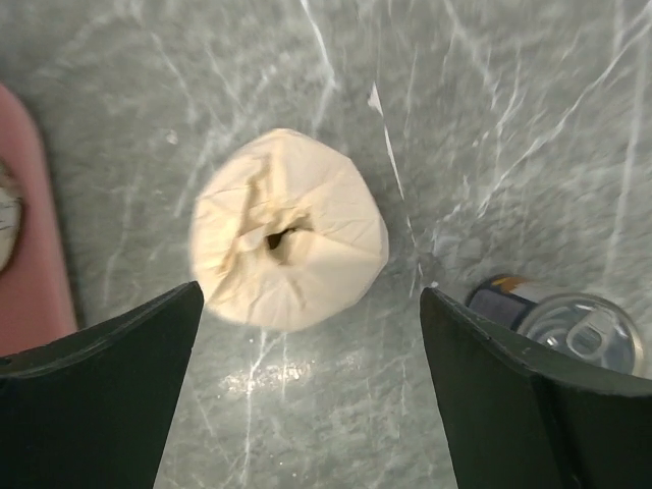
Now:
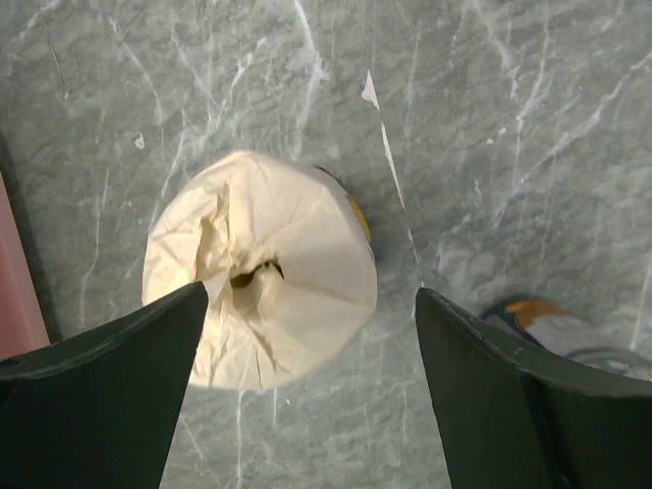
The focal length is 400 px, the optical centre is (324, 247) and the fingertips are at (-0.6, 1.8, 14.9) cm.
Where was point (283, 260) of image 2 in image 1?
[313, 215]
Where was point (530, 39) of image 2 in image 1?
[506, 62]
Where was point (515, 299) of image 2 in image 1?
[500, 276]
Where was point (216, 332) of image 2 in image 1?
[256, 276]
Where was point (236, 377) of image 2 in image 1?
[270, 316]
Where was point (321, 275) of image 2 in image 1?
[344, 230]
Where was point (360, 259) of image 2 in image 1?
[375, 218]
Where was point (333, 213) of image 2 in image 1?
[355, 179]
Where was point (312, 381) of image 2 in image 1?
[319, 355]
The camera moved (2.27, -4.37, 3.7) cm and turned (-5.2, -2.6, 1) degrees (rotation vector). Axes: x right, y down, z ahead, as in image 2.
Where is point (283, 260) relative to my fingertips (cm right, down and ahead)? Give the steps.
Match in image 1: (313, 215)
Lens distortion: small
With the camera's turn undone = (313, 215) rotated by (5.2, 2.6, -1) degrees = (330, 178)
Shift in y = 178 − 260 = -82 px
Pixels from centre = 178 − 247 = -69 px
Depth = (focal length × move down − pixels from centre × move ahead) ÷ shift = (400 × (-4.37) − (-69) × 3.7) ÷ (-82) = (-1748 − (-255.3)) ÷ (-82) = -1492.7 ÷ (-82) = 18.2 cm
Right of the camera = (x − centre x) × depth ÷ focal length = (283 − 324) × 18.2 ÷ 400 = -1.9 cm
Down from the camera = (y − centre y) × depth ÷ focal length = (260 − 247) × 18.2 ÷ 400 = 0.6 cm
From the fingertips = (right, down, depth) − fingertips = (-1.9, 0.6, 18.2) − (-0.6, 1.8, 14.9) = (-1.3, -1.2, 3.3) cm
Between the fingers? no
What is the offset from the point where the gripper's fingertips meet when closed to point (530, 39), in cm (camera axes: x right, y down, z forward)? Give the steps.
Match in image 1: (506, 62)
Lens distortion: small
With the camera's turn undone = (506, 62) rotated by (5.2, 2.6, -1) degrees = (534, 7)
Shift in y = 7 − 39 = -32 px
Pixels from centre = 7 − 247 = -240 px
Depth = (focal length × move down − pixels from centre × move ahead) ÷ shift = (400 × (-4.37) − (-240) × 3.7) ÷ (-32) = (-1748 − (-888)) ÷ (-32) = -860 ÷ (-32) = 26.9 cm
Right of the camera ≈ 14.0 cm
Down from the camera ≈ -14.2 cm
From the fingertips = (right, down, depth) − fingertips = (14.0, -14.2, 26.9) − (-0.6, 1.8, 14.9) = (14.6, -16.0, 12.0) cm
Between the fingers? no
